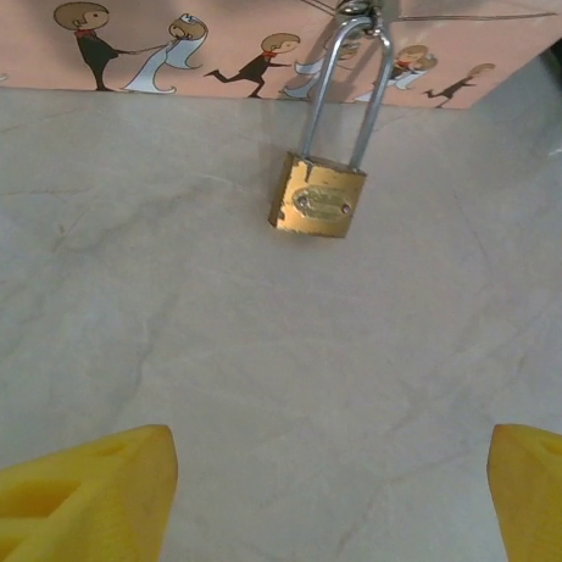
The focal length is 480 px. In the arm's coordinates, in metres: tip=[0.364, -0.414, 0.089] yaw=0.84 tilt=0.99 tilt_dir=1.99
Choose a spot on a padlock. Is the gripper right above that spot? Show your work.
Padlock: pixel (317, 196)
Spot straight below the gripper: (221, 461)
Error right in the image ≈ 0.019 m
Error up in the image ≈ 0.084 m
Image right, in the arm's axes = (cos(yaw), sin(yaw)) = (cos(0.84), sin(0.84)) = (0.667, 0.745)
Image up, in the arm's axes = (-sin(yaw), cos(yaw)) = (-0.745, 0.667)
Move = error right × image right + error up × image up = 0.019 × (0.667, 0.745) + 0.084 × (-0.745, 0.667) = (-0.050, 0.070) m
Target = tip + move = (0.364, -0.414) + (-0.050, 0.070) = (0.314, -0.344) m
Length of the move = √((-0.050)² + 0.070²) = 0.086 m
Lined up (within 0.02 m)? 0.086 ≥ 0.02, so no
